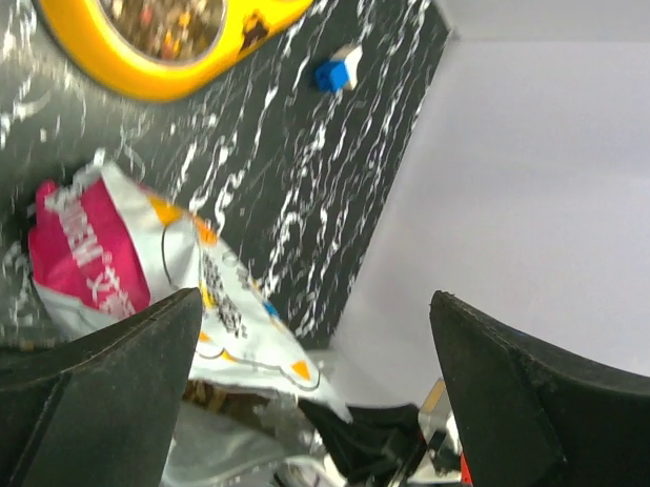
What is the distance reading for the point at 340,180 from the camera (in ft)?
2.476

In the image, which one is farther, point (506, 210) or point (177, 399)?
point (506, 210)

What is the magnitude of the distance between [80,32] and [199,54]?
0.378 ft

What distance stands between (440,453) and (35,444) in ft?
0.900

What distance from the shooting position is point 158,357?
10.8cm

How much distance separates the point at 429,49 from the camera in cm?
84.3

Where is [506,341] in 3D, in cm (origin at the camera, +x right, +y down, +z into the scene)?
(4.2, 2.2, 9.4)

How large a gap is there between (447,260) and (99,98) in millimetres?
636

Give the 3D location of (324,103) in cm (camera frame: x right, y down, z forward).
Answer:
(-0.1, -22.6, 66.8)

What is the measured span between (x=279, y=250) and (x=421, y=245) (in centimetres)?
31.4

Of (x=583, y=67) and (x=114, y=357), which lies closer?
(x=114, y=357)

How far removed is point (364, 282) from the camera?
2.951ft

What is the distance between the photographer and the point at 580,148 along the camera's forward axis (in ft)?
2.374

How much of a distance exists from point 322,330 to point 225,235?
35.5cm

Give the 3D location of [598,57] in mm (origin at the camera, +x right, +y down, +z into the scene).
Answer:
(493, -334, 742)

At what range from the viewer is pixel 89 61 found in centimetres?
39.3

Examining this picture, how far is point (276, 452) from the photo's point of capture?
1.207 feet

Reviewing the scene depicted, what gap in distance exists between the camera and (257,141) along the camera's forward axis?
59.2 centimetres

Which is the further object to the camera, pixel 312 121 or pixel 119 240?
pixel 312 121

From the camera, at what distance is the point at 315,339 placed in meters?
0.849

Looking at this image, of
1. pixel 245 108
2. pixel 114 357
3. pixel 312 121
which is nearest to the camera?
pixel 114 357

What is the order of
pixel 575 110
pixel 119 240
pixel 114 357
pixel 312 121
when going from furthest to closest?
pixel 575 110
pixel 312 121
pixel 119 240
pixel 114 357
